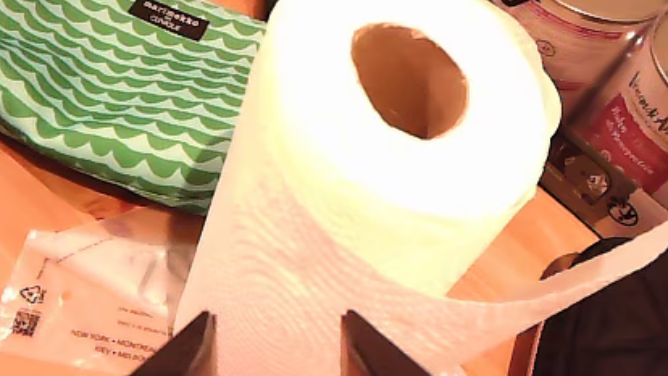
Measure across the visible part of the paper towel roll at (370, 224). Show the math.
True size ~ 11.6 cm
Edge pixels: (266, 30), (445, 363)
Size in the image = sqrt((445 - 266)**2 + (363 - 30)**2) = 378 px
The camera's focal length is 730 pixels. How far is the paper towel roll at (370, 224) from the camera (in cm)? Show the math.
Distance from the camera = focal length * true size / size in the image = 730 * 11.6 / 378 = 22.4 cm
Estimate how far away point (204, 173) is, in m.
0.389
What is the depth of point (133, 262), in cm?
40.6
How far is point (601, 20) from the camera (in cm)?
40.6
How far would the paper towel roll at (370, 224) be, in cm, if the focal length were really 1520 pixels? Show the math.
Distance from the camera = focal length * true size / size in the image = 1520 * 11.6 / 378 = 46.6 cm
